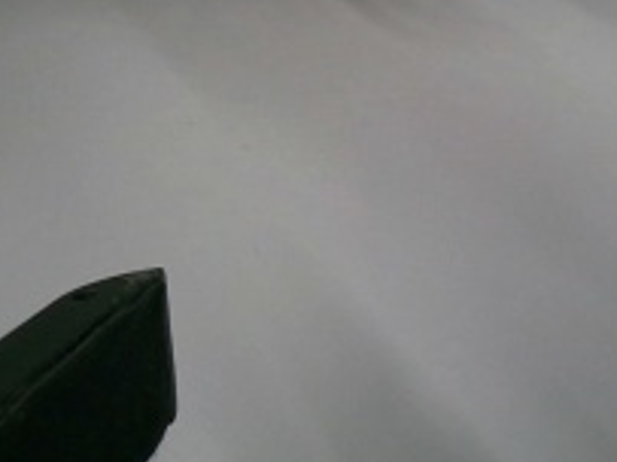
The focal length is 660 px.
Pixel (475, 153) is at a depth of 0.18 m.
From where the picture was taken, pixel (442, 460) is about 0.14 m away.
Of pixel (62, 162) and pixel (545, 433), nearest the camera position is pixel (545, 433).
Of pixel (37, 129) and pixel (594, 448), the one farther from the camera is pixel (37, 129).
